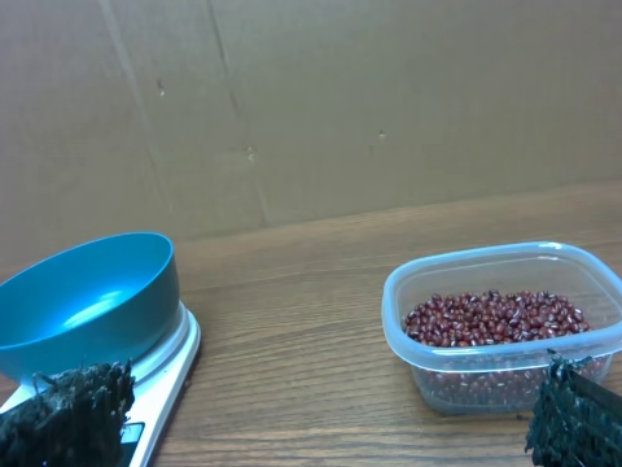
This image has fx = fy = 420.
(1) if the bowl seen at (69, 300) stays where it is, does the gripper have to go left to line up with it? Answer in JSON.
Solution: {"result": true}
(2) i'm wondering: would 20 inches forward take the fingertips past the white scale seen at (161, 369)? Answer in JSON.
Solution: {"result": true}
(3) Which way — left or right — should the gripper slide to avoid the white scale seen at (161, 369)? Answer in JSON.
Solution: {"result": "right"}
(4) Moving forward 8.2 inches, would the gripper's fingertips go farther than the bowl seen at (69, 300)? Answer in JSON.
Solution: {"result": false}
